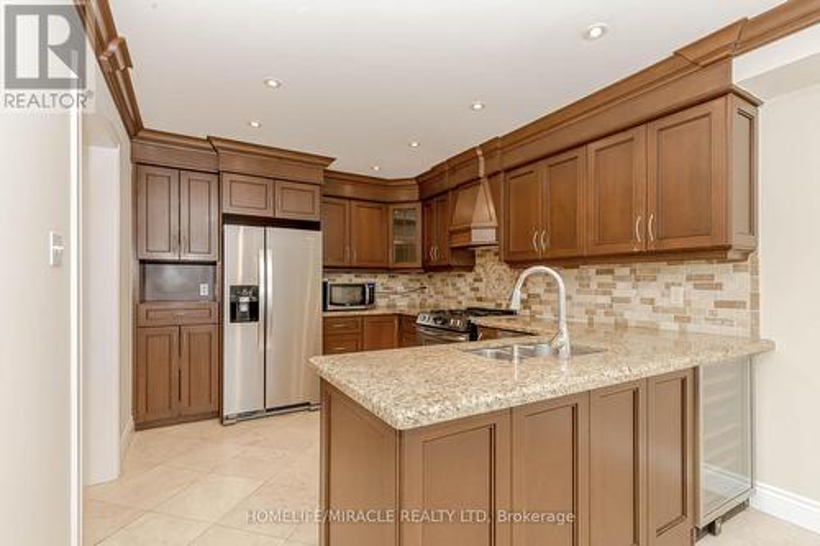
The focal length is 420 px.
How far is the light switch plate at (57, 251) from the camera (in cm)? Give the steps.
Edge pixels: (56, 232), (56, 267)
Actual span ≈ 11.6 cm
Span in the image = 267 - 232 = 35 px
Distance from the camera = focal length * actual span / span in the image = 420 * 11.6 / 35 = 139.2 cm
